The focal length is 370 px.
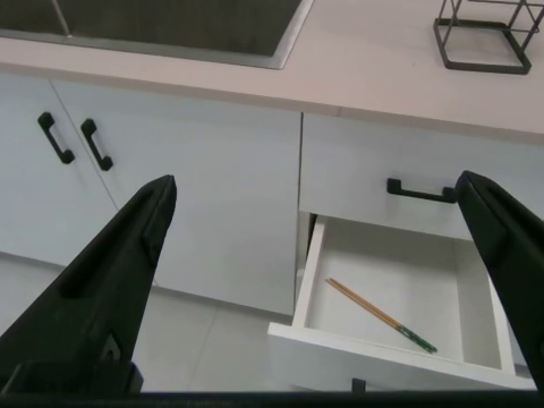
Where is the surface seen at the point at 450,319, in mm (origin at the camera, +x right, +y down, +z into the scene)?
(348, 224, 703)

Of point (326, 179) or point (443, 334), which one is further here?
point (443, 334)

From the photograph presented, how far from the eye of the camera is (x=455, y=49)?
56.2 centimetres

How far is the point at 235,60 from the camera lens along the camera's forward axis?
1.798 ft

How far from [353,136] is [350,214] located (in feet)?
0.54

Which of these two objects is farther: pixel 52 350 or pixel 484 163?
pixel 484 163

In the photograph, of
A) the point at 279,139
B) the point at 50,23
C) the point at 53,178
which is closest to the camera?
the point at 279,139

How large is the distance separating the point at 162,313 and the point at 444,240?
79.8 cm

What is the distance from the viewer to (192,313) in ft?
3.59

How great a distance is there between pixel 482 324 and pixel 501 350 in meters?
0.08

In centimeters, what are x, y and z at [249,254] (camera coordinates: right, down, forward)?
(-4.7, 10.7, 79.6)

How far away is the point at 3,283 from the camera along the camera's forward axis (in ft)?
3.95

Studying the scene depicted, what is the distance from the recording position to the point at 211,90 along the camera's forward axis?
50.0cm

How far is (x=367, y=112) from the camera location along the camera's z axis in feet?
1.51

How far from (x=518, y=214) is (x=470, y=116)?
1.320 feet

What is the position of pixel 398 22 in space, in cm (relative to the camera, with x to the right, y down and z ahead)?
(22.5, -32.5, 65.4)

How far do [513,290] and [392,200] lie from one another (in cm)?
50.2

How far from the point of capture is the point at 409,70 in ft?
1.72

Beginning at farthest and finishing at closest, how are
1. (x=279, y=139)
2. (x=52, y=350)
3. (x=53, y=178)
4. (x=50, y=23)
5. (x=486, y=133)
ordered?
(x=53, y=178)
(x=50, y=23)
(x=279, y=139)
(x=486, y=133)
(x=52, y=350)

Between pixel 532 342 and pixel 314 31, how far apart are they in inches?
24.80

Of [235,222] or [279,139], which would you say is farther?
[235,222]

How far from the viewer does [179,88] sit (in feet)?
1.68

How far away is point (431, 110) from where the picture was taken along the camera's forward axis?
17.91 inches
